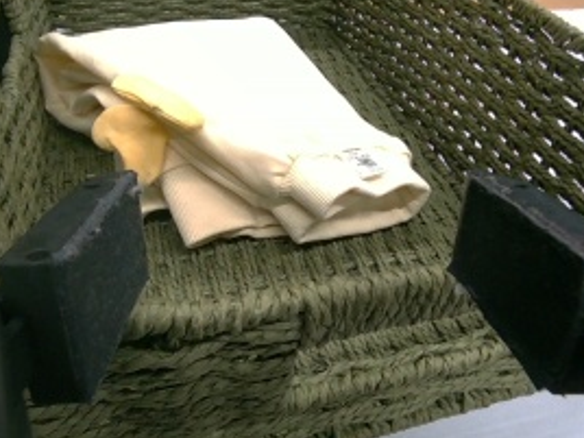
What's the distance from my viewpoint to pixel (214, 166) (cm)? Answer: It's about 23.2 centimeters away.
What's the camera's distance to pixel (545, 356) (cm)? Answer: That's 8.3 centimeters.
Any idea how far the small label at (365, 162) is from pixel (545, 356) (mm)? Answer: Close to 173 millimeters.
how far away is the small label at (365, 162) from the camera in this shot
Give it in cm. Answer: 24.7 centimeters or so.
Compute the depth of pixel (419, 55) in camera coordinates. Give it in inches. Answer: It's 13.1 inches away.
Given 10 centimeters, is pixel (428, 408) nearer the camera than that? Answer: no
